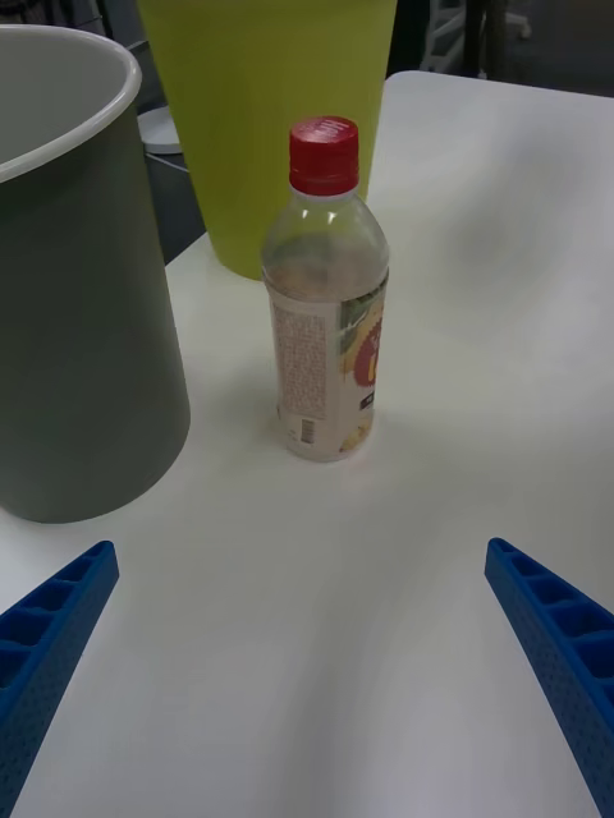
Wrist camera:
Give me the range from the camera to the plastic bottle at (x=325, y=294).
a: 25 centimeters
b: 51 centimeters
a
The plastic bottle at (x=325, y=294) width?
a: 6 centimeters
b: 10 centimeters
a
